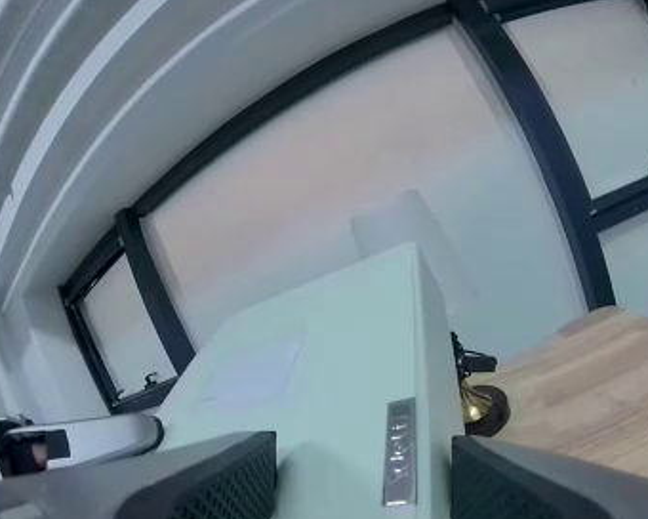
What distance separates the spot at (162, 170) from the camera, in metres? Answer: 1.182 m
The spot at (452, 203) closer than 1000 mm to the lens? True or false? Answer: true
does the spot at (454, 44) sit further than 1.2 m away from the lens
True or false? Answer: false
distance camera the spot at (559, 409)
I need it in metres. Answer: 0.291 m
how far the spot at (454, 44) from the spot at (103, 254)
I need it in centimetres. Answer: 183.9 cm
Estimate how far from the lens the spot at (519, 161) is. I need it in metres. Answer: 0.784 m
